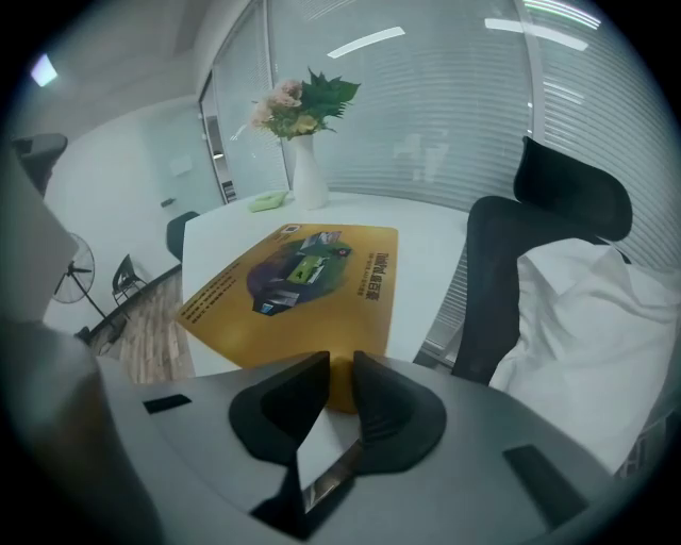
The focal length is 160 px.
<question>What is the depth value of the spot at pixel (243, 259)? Reply in plain English.</question>
<answer>Close to 242 mm.</answer>
<question>What is the depth value of the spot at pixel (230, 227)? Reply in plain English.</question>
<answer>Close to 405 mm.</answer>
<question>What is the depth value of the spot at pixel (419, 260)? Reply in plain English.</question>
<answer>Close to 205 mm.</answer>
<question>What is the depth value of the spot at pixel (365, 336)? Reply in plain English.</question>
<answer>Close to 125 mm.</answer>
<question>What is the depth value of the spot at pixel (328, 254)? Reply in plain English.</question>
<answer>Close to 230 mm.</answer>
<question>What is the depth value of the spot at pixel (200, 278)? Reply in plain English.</question>
<answer>Close to 209 mm.</answer>
